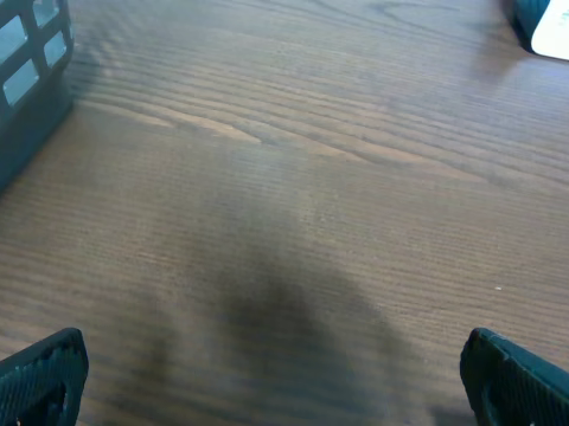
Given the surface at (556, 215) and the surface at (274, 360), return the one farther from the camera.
The surface at (556, 215)

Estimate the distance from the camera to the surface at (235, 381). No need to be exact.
0.16 meters

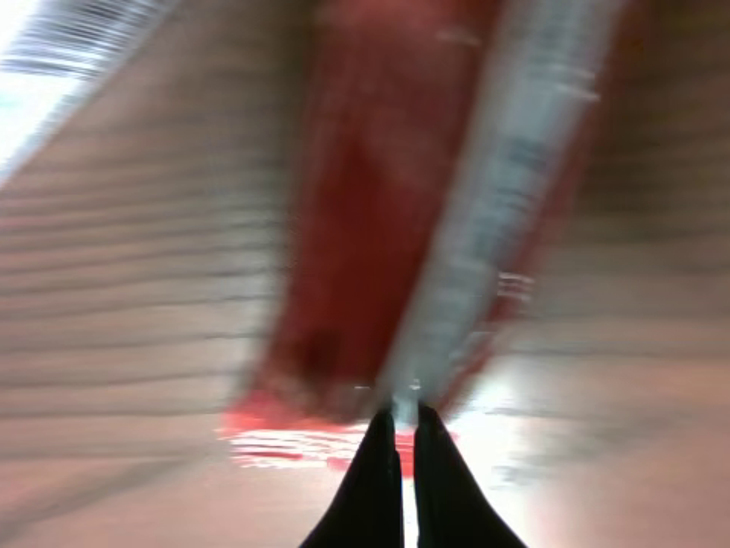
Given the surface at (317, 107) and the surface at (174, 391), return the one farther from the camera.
The surface at (174, 391)

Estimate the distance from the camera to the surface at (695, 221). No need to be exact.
0.09 meters

